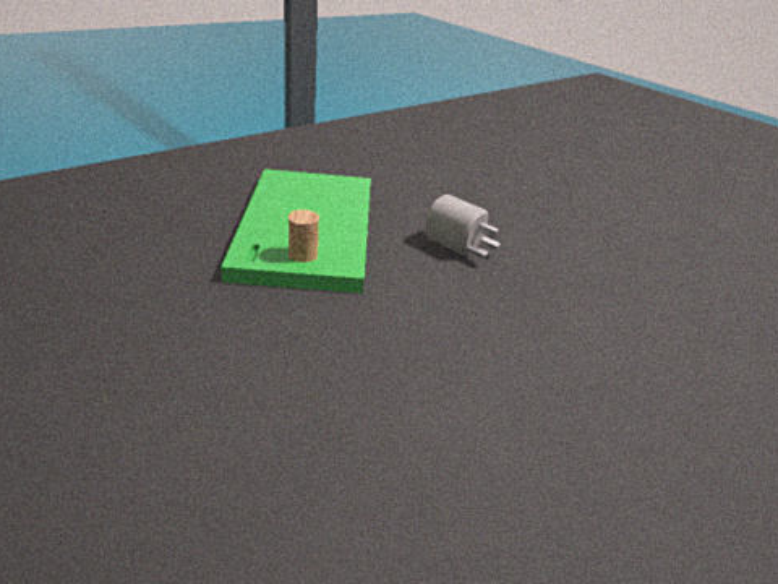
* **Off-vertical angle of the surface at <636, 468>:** 90°
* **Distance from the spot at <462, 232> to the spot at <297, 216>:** 0.14 meters
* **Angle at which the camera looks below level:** 35°
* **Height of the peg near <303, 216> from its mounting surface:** 0.03 meters
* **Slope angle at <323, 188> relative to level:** 0°
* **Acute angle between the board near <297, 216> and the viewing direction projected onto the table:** 4°
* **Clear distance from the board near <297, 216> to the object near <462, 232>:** 0.05 meters
